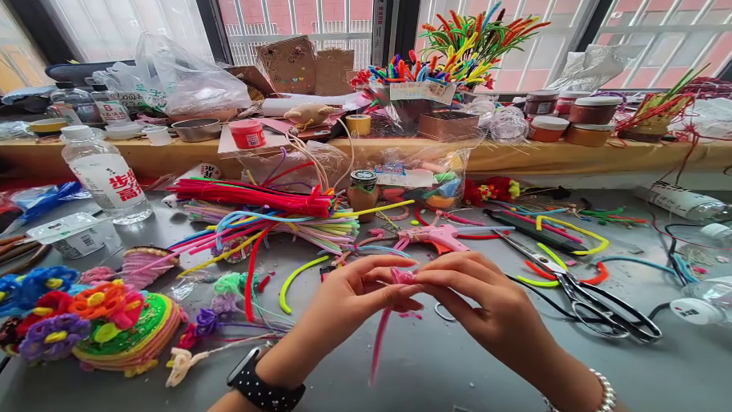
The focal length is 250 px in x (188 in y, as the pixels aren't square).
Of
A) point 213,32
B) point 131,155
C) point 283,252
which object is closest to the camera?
point 283,252

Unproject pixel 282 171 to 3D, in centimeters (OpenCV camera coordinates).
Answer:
(-16.7, -9.3, 49.0)

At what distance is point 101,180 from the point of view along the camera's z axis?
353mm

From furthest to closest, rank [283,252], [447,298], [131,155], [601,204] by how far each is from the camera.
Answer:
[601,204], [131,155], [283,252], [447,298]

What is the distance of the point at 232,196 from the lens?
1.322 ft

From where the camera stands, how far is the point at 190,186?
17.21 inches

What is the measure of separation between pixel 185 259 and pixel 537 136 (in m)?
0.72

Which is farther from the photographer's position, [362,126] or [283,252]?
[362,126]

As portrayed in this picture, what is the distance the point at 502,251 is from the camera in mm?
447

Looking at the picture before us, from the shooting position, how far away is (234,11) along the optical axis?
30.42 inches

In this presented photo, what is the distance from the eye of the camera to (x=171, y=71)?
0.49 metres

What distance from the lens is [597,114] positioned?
496 millimetres

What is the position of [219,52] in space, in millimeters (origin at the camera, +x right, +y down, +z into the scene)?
(-569, -792, 815)

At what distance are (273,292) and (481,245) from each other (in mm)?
330

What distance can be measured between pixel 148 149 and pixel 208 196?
27.8 centimetres

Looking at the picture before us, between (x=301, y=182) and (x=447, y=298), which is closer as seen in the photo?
(x=447, y=298)

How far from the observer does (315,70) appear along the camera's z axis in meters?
0.90

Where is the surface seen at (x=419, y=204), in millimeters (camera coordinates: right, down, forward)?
(108, -9, 535)

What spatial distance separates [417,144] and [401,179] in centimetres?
10.0

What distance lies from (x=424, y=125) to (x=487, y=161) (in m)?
0.17

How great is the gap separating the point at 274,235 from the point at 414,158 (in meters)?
0.32

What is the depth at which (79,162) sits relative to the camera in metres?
0.33

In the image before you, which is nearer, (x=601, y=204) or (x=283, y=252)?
(x=283, y=252)
